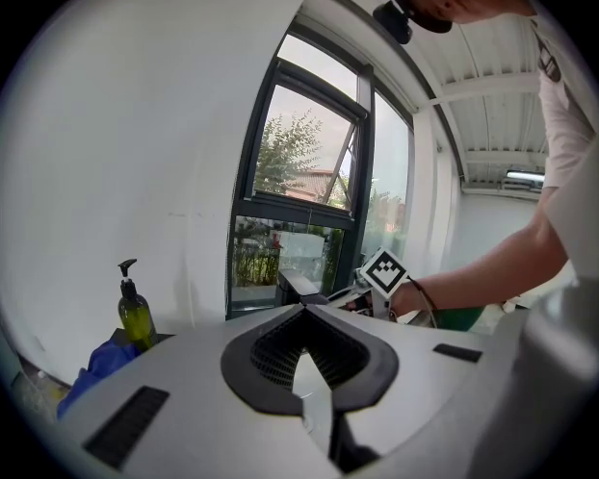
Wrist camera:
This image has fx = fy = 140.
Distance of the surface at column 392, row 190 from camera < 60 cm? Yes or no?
no
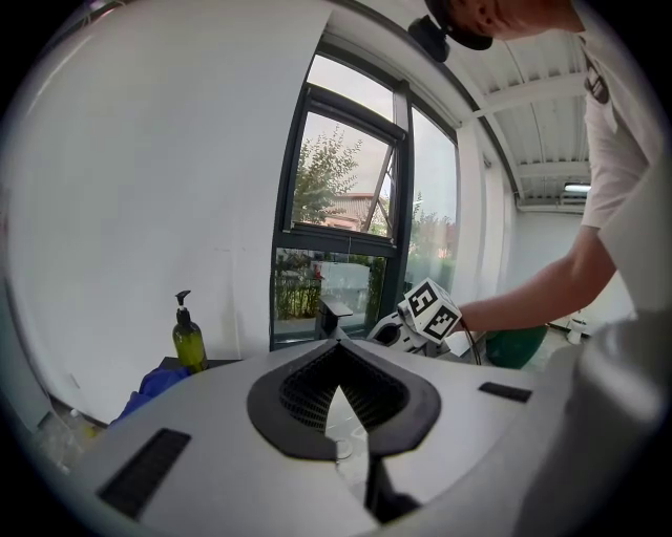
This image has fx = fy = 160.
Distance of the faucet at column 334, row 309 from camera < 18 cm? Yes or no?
no
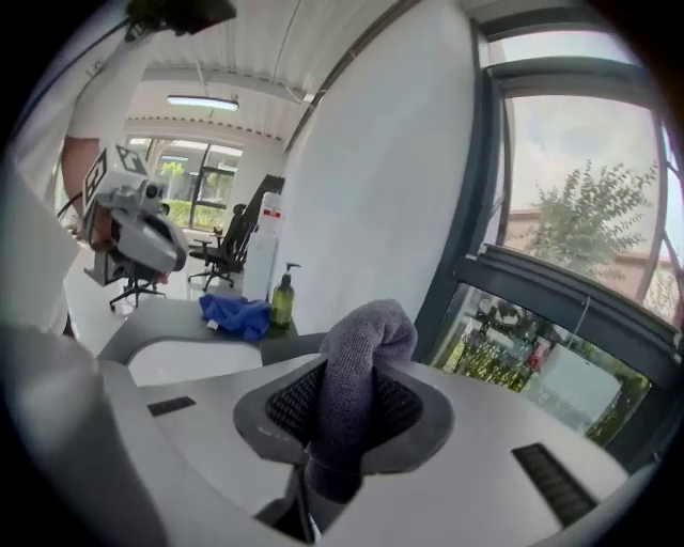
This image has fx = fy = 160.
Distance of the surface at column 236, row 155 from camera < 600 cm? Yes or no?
yes
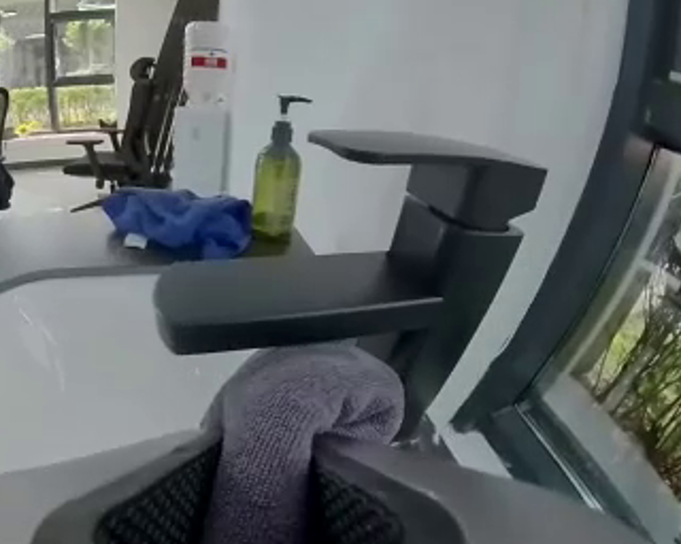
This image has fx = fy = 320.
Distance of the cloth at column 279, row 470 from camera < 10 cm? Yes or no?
yes
